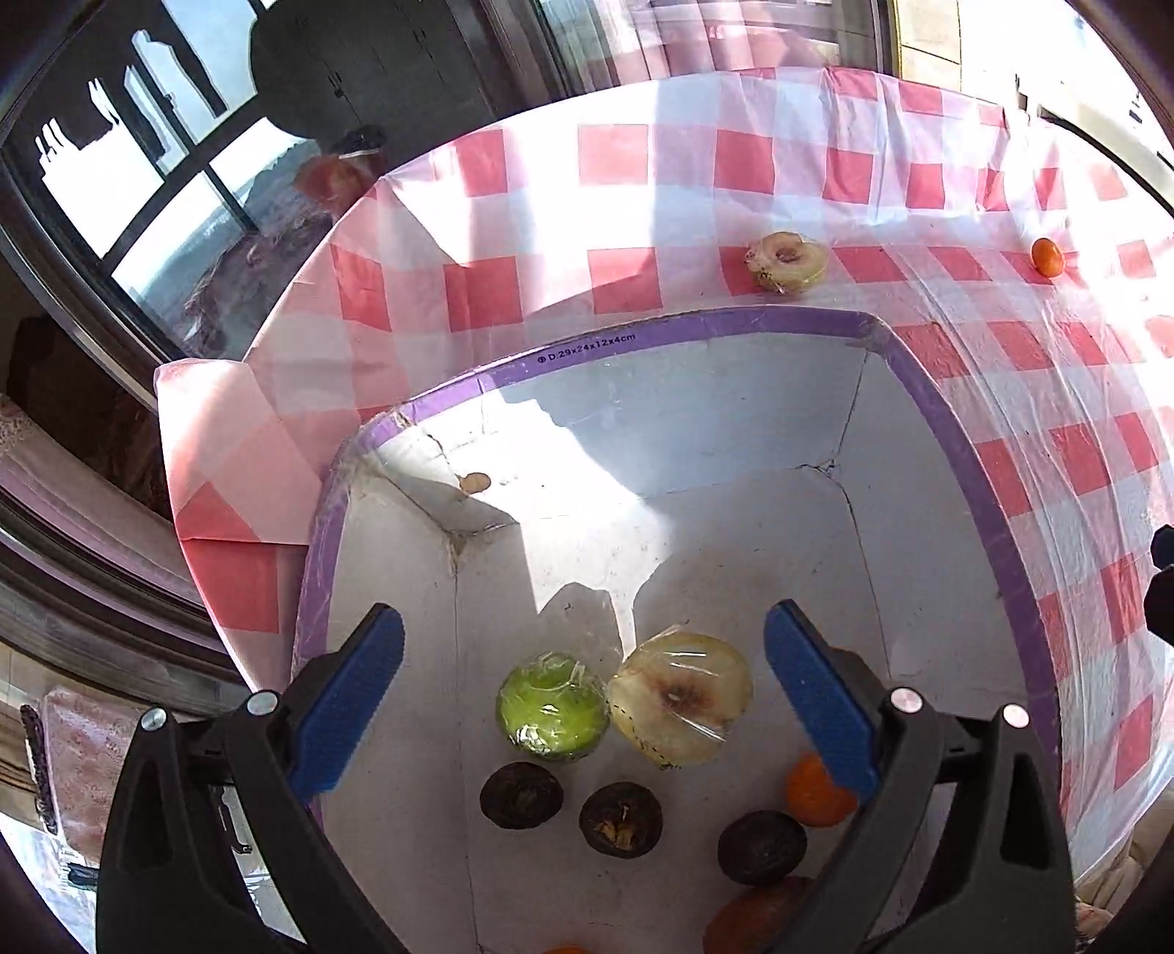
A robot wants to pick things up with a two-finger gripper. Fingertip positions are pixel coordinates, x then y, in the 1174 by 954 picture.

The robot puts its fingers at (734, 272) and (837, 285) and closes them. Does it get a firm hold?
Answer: Yes

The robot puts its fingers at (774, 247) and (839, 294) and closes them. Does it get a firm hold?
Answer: Yes

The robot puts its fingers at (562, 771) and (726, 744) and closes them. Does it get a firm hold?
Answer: No

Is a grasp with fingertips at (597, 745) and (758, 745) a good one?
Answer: No

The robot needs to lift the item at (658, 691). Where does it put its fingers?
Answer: [[656, 780], [700, 618]]

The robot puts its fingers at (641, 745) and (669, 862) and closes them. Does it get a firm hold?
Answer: No

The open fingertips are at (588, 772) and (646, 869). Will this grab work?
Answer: Yes

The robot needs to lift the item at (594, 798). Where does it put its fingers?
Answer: [[621, 863], [623, 769]]

